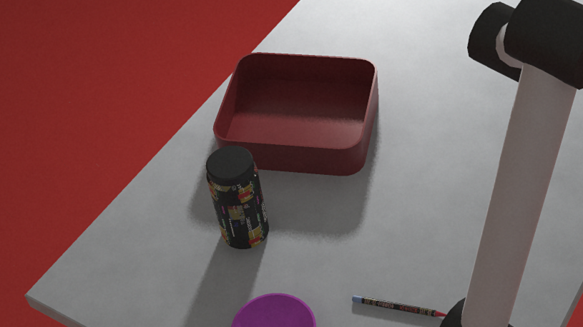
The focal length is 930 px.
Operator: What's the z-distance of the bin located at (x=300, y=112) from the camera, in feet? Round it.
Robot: 5 feet
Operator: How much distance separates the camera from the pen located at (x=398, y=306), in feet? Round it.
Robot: 4 feet
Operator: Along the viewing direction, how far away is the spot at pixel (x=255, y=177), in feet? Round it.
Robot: 4 feet
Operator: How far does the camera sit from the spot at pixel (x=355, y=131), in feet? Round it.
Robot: 5 feet
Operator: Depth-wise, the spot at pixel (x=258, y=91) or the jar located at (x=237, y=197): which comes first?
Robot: The jar located at (x=237, y=197)
